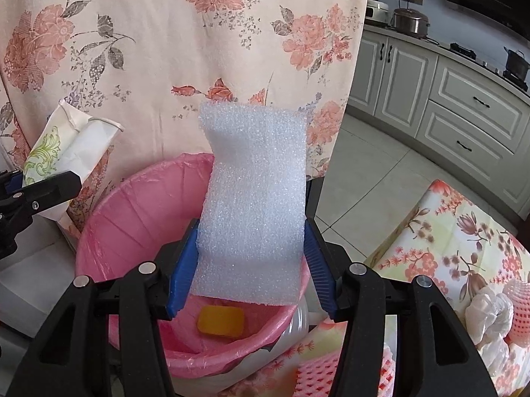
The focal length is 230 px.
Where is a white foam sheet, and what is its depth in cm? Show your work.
Pixel: (251, 232)
Opposite edges: (204, 201), (304, 206)
Size in pixels = sqrt((304 - 204)^2 + (206 - 201)^2) = 100 px
Actual size ≈ 4.9 cm
Distance from the camera = focal length * actual size / size in pixels = 230 * 4.9 / 100 = 11.3 cm
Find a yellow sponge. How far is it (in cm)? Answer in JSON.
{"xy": [215, 320], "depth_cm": 28.4}
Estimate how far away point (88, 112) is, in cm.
22.9
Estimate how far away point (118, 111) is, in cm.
26.4
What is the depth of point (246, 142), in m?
0.11
